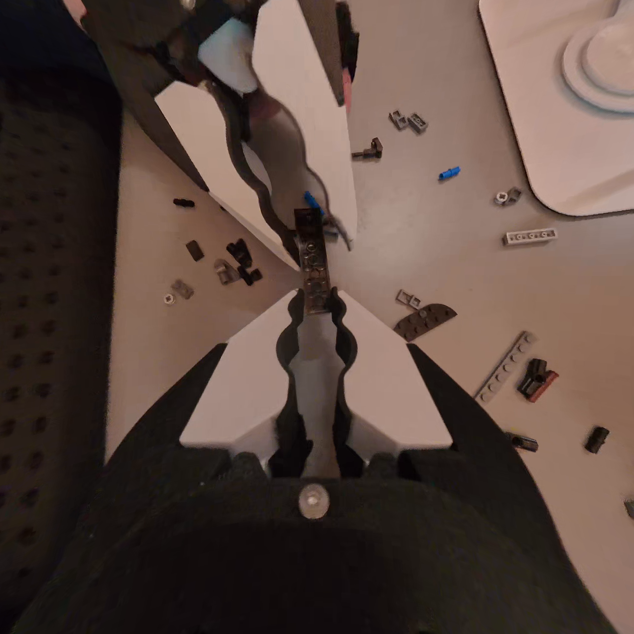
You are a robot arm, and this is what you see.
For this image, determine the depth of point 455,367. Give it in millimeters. 176
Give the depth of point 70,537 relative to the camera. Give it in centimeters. 16.4
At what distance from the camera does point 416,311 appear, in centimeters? 18.6
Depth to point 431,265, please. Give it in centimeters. 19.1
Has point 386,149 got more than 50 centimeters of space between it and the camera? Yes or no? no
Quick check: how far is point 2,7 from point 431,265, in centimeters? 35.8
